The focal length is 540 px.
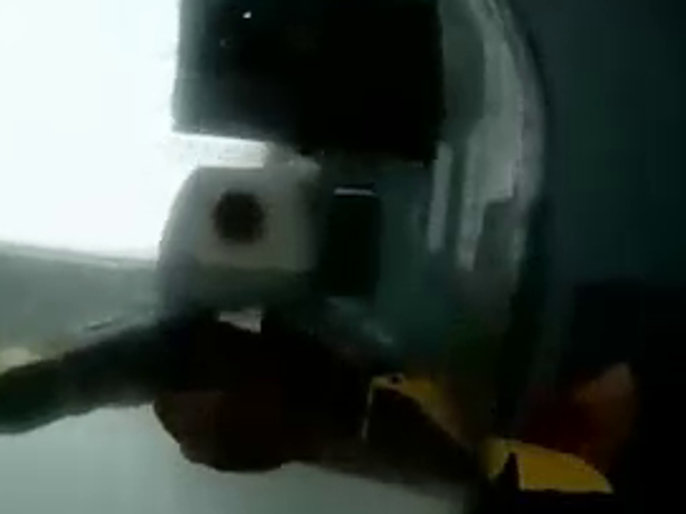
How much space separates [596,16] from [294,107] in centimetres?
93.4

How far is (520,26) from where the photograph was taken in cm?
124.2

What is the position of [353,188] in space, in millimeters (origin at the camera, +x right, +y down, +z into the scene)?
(21, -130, 1040)

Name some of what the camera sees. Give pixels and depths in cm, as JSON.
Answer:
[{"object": "dark screen", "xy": [310, 51], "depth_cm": 92.9}]

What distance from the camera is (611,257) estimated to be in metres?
1.251

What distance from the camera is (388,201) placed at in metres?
1.060

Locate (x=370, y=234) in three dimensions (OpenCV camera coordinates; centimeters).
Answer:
(5.5, -4.4, 105.5)

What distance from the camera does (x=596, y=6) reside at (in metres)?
1.236

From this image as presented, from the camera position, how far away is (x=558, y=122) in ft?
4.084

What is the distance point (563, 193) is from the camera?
1.249 metres

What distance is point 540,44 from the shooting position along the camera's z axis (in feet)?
4.075

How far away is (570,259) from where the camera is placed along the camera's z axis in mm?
1253
